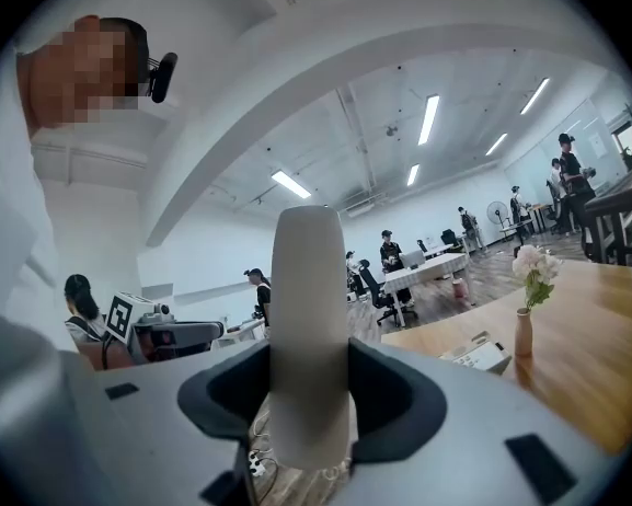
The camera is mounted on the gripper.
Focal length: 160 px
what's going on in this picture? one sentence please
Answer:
a gripper holds a pale, rounded, upright object in a bright white room where several people are standing or sitting around tables.
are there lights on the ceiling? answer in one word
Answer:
yes
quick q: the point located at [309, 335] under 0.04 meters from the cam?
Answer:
no
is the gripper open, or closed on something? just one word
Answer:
closed
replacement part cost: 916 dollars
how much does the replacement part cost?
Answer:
the replacement part costs 916 dollars.
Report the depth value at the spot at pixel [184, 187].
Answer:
roughly 1.05 meters
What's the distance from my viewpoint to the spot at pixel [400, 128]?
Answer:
roughly 3.03 meters
